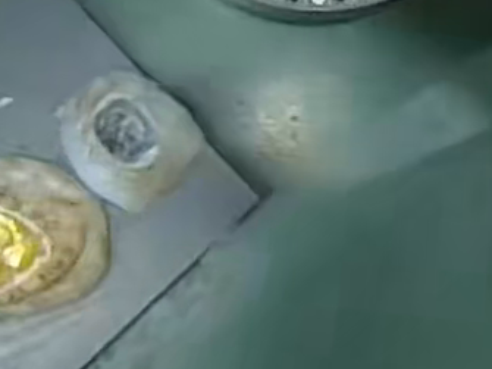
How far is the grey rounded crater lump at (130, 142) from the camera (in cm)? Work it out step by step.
Endpoints: (87, 86), (170, 192)
True size ≈ 3.6 cm
Size in the image = √((170 − 87)² + (192 − 86)²) = 135 px
Focal length ≈ 900 px
Distance = focal length × true size / size in the image = 900 × 3.6 / 135 = 24.0 cm
